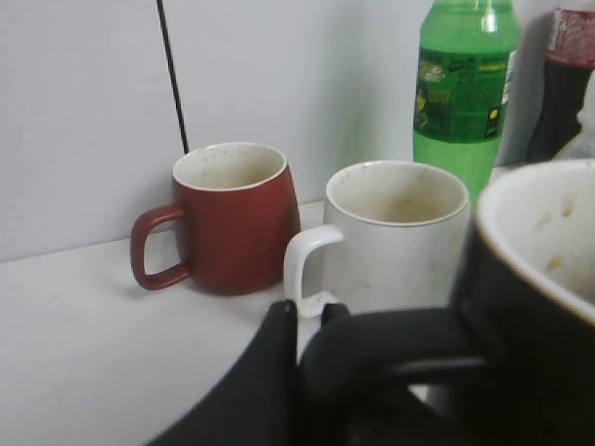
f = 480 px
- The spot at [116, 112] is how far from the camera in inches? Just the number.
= 14.0
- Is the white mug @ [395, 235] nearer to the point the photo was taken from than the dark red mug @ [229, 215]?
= yep
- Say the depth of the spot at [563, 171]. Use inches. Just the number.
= 4.3
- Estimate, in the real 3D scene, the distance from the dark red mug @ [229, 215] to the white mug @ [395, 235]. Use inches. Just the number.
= 4.2
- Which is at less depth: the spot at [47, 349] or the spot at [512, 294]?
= spot at [512, 294]
